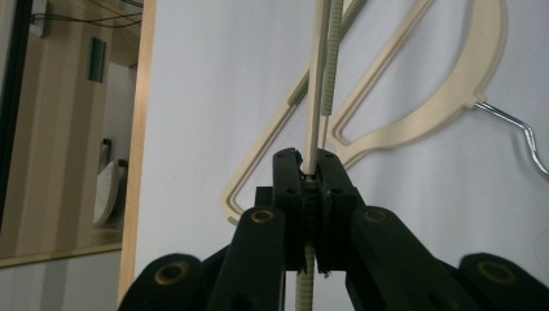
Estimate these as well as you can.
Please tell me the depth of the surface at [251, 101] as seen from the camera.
303 mm
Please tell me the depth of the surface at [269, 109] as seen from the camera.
286 mm
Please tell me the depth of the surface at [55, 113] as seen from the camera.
1198 mm
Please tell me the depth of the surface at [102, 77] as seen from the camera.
1358 mm
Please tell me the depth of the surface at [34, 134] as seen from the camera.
1140 mm
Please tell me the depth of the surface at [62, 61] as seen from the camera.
1231 mm
